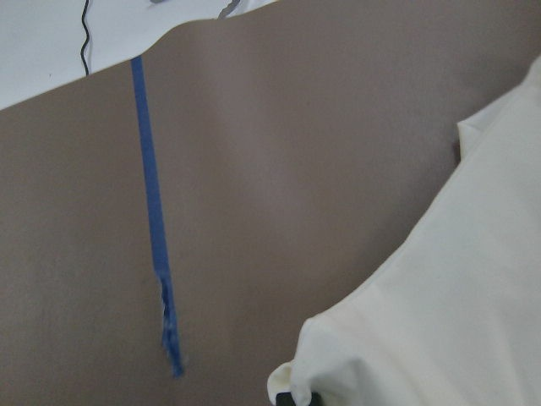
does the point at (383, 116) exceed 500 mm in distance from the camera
no
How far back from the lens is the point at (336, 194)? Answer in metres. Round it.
Depth: 0.25 m.
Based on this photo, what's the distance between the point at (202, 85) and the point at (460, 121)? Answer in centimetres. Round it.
Estimated: 20 cm.
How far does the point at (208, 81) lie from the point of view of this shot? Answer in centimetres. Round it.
32 cm, roughly.
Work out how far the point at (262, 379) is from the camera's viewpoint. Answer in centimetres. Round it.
Close to 20 cm.
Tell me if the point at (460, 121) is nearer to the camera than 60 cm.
yes
